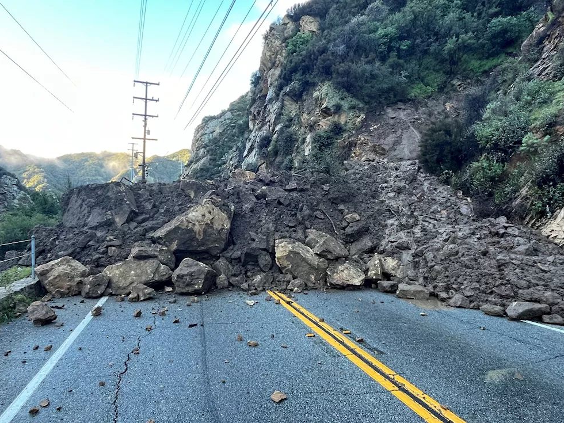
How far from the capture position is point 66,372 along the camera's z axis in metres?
3.79

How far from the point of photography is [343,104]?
62.0 feet

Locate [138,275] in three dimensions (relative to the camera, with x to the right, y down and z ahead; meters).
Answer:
(-3.23, 1.44, 7.62)

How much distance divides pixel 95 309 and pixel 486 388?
5973 mm

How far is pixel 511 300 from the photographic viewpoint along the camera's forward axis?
20.5 ft

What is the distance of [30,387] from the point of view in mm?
3458

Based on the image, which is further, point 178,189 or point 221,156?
point 221,156

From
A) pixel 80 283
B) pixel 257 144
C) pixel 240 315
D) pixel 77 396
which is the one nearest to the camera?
pixel 77 396

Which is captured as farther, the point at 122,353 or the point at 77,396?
the point at 122,353

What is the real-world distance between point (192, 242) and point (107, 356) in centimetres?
466

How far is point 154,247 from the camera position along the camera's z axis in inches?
333

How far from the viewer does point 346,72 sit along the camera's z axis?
63.9 ft

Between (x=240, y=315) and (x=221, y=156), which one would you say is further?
(x=221, y=156)

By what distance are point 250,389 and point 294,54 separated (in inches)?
969

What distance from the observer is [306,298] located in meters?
7.24

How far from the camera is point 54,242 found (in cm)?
945

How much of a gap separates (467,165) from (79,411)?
12.9m

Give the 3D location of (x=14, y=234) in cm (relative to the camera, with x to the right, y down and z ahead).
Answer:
(-1251, 107, 1583)

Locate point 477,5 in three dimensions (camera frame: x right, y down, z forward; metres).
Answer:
(11.45, -12.04, 19.59)

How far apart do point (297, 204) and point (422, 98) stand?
1157 centimetres

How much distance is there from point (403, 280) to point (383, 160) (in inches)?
338

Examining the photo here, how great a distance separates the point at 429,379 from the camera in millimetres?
3494

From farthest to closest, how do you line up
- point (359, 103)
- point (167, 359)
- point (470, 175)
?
point (359, 103)
point (470, 175)
point (167, 359)
